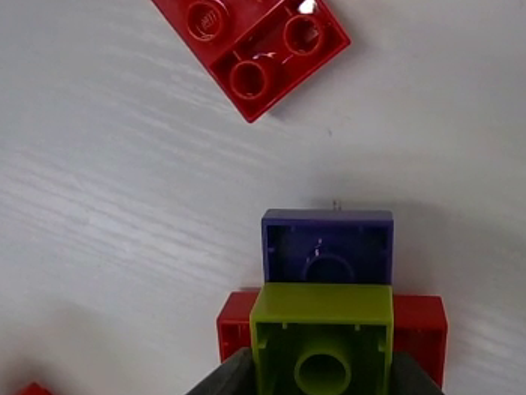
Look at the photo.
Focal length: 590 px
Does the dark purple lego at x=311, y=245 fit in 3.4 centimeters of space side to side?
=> yes
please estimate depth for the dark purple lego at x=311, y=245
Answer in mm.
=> Somewhere near 146 millimeters.
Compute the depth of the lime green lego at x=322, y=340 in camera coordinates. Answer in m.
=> Maybe 0.134 meters.
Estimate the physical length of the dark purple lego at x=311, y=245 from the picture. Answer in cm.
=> 3.1 centimeters.
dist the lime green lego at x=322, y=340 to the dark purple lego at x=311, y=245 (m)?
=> approx 0.025 meters
